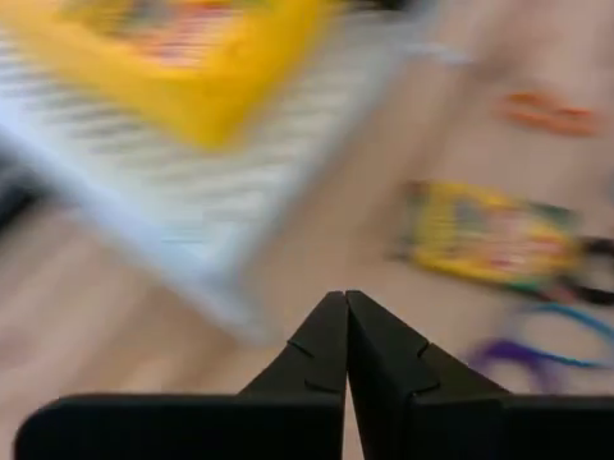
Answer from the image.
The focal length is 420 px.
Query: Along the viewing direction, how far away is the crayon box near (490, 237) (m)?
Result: 0.291m
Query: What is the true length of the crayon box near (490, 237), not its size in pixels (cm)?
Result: 11.9cm
